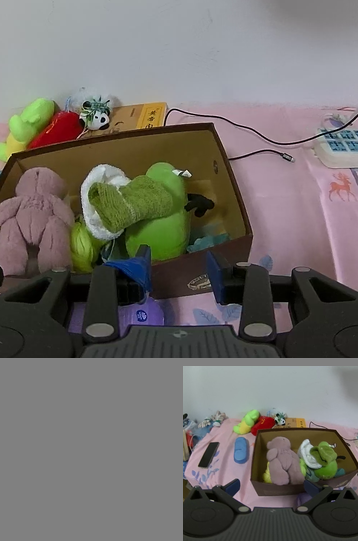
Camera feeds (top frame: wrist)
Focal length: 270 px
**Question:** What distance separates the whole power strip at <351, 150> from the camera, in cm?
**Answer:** It's about 42.4 centimetres away.

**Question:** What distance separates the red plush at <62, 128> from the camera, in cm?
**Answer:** It's about 52.6 centimetres away.

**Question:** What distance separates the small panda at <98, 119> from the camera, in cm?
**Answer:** It's about 55.7 centimetres away.

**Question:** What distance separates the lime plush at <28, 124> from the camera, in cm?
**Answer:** It's about 51.4 centimetres away.

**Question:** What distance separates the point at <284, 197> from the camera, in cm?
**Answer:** It's about 40.0 centimetres away.

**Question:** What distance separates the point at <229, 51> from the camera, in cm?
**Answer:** It's about 52.7 centimetres away.

